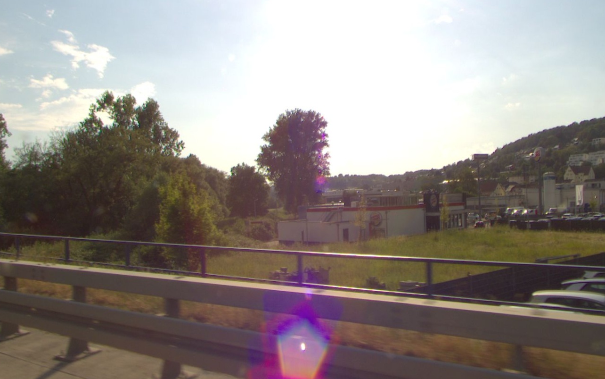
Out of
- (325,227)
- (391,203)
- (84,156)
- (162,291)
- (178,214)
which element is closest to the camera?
(178,214)

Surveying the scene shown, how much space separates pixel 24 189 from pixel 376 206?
52091 mm

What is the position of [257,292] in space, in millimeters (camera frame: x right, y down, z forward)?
(-1412, 3113, 14507)

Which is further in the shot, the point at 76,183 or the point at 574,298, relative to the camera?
the point at 76,183

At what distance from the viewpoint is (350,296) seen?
19.6m

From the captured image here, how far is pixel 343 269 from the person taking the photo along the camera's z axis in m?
24.9

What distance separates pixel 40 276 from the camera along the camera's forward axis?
4.74m

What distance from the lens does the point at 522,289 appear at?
16292 millimetres

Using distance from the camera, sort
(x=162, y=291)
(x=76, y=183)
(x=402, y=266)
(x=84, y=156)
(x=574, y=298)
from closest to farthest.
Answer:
(x=574, y=298) → (x=162, y=291) → (x=402, y=266) → (x=84, y=156) → (x=76, y=183)

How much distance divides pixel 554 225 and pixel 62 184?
69.3 m

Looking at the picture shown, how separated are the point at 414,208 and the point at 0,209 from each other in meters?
51.4

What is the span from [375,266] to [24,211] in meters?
55.5

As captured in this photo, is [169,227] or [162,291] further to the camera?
[162,291]

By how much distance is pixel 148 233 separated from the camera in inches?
1918

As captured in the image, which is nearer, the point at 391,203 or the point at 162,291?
the point at 162,291

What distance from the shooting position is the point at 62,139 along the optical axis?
75559 mm

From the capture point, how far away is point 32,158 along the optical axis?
74052 millimetres

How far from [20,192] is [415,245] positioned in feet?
178

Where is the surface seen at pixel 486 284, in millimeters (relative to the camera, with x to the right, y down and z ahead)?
(6077, 3017, 15015)

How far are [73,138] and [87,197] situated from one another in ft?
33.4

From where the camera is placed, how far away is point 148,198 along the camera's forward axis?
49.7 metres

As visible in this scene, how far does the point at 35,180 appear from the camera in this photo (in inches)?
2703

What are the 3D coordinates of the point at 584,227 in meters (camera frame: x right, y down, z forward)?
(36.21, 4.70, 58.68)
